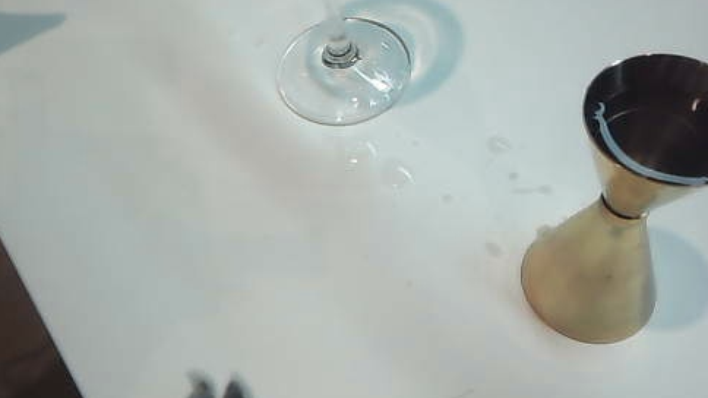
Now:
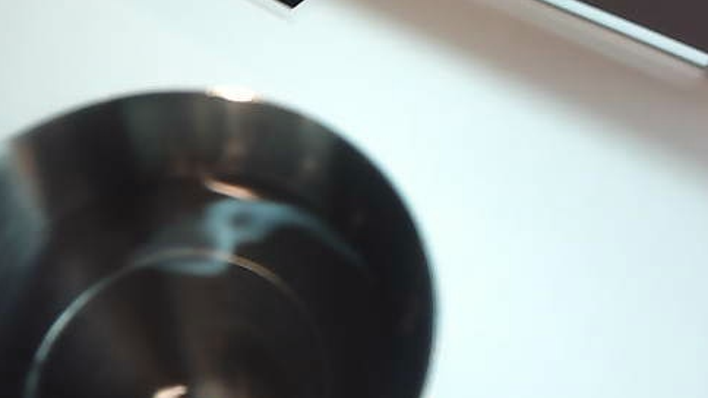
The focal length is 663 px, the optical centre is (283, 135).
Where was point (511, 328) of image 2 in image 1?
out of view
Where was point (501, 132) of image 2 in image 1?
out of view
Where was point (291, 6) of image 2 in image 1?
out of view
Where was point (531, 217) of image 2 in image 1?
out of view
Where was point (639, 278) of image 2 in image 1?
out of view
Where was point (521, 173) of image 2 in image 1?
out of view
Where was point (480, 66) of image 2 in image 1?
out of view
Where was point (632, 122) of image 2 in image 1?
out of view
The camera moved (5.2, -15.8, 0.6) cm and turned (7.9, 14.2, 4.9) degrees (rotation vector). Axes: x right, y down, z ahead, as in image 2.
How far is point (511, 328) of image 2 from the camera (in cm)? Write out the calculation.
Match in image 1: out of view, so can't triangulate
Depth ≈ 40.0 cm
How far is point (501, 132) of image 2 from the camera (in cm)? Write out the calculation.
Match in image 1: out of view, so can't triangulate
Depth ≈ 49.9 cm
